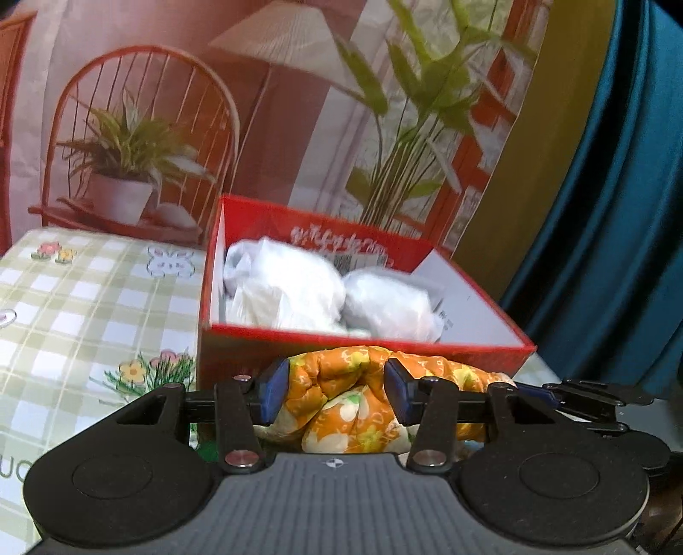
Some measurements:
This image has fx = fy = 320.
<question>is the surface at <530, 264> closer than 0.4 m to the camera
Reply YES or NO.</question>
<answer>NO</answer>
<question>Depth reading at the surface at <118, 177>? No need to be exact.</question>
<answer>0.46 m</answer>
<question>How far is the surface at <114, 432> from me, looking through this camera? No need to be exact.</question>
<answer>0.06 m</answer>
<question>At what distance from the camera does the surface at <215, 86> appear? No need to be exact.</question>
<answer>0.42 m</answer>
